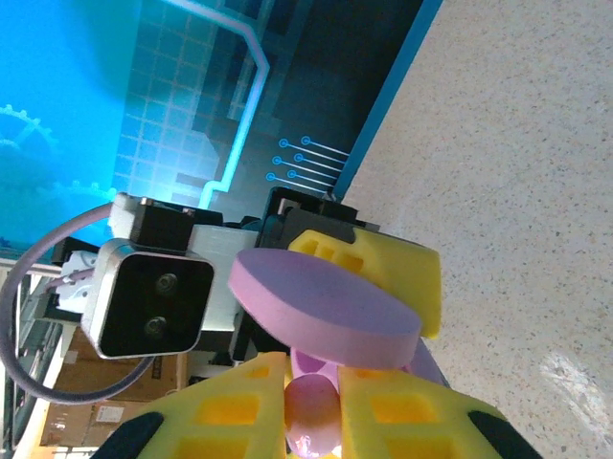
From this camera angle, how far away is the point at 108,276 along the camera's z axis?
13.6cm

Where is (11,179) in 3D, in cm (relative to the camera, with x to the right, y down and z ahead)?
(-51.0, -9.3, 63.9)

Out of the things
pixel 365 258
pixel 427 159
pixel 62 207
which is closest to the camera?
pixel 365 258

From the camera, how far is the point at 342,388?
0.074 metres

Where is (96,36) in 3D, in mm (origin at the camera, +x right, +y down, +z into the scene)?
(-317, -295, 556)

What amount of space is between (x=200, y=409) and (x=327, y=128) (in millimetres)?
695

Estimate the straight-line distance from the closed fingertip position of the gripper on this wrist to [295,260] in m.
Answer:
0.034

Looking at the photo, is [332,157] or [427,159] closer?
[427,159]

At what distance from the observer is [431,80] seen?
0.549m

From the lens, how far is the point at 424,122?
542mm

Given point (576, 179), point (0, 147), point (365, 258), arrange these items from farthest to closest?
point (0, 147)
point (576, 179)
point (365, 258)

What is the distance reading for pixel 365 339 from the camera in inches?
2.99

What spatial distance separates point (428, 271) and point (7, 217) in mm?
802

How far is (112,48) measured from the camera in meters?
0.569

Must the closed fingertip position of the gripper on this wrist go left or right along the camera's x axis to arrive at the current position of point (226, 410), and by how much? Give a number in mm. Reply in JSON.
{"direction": "left", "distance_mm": 17}

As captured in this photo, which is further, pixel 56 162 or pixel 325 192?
pixel 325 192

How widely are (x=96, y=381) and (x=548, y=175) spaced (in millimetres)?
2095

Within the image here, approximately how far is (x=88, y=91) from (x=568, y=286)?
69.2 cm

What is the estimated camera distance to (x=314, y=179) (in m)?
0.775

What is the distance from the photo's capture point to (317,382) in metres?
0.090

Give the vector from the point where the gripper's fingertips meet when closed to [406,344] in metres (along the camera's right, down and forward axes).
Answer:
(0.020, -0.011, -0.013)

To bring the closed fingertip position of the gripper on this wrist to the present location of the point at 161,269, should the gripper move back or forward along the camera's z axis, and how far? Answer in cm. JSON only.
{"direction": "forward", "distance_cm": 5.1}

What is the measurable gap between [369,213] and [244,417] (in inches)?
22.44

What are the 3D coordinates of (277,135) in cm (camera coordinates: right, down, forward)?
(-5.7, -18.4, 70.5)

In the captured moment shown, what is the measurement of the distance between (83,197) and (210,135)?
0.856ft

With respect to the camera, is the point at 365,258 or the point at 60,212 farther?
the point at 60,212

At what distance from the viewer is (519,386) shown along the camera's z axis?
33.5cm
